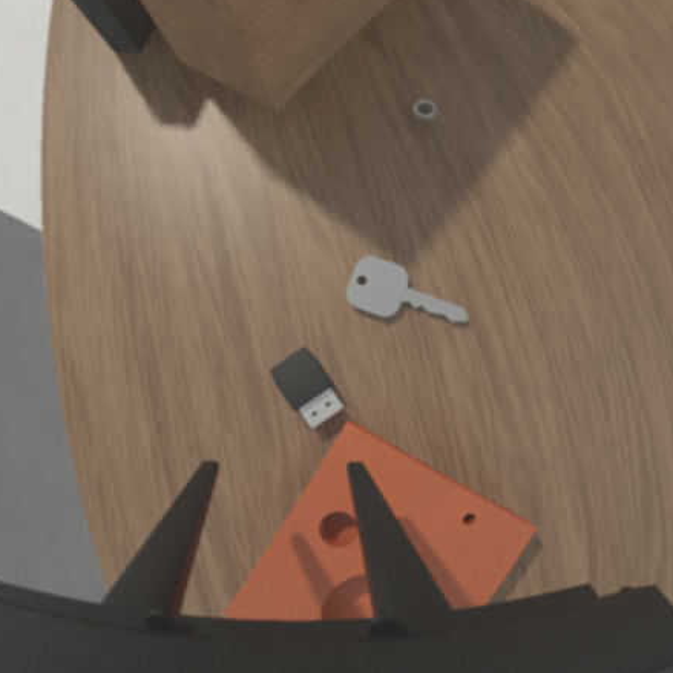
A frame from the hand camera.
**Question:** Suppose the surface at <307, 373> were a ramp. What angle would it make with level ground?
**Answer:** 0 deg

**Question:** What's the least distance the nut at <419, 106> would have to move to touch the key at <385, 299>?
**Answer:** 0.067 m

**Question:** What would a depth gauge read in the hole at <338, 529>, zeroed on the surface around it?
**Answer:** 0.010 m

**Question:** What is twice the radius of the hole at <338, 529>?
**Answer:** 0.014 m

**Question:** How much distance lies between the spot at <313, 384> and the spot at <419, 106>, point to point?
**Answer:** 0.128 m

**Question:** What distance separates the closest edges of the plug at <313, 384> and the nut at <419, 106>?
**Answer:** 0.110 m

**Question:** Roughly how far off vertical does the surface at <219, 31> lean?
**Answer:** 0 deg

